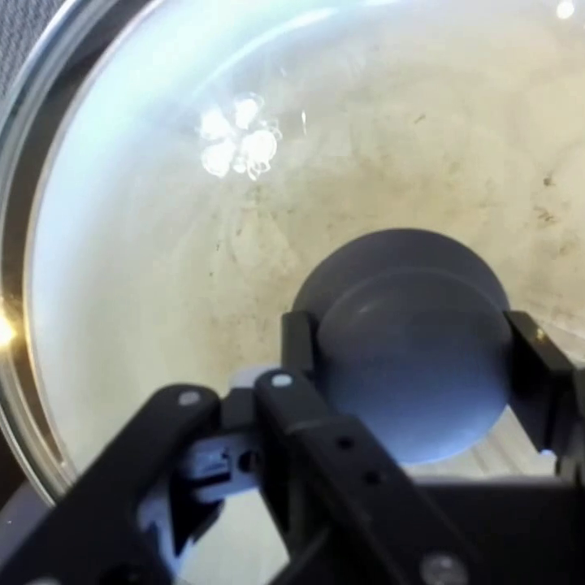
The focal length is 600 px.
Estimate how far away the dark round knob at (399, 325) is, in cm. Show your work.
Real size ≈ 6.3 cm
Edges: (323, 261), (501, 413)
Apparent size = sqrt((501 - 323)^2 + (413 - 261)^2) = 234 px
Distance = focal length * real size / apparent size = 600 * 6.3 / 234 = 16.2 cm
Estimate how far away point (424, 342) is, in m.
0.147
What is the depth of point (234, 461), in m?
0.117
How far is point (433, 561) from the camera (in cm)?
7.0
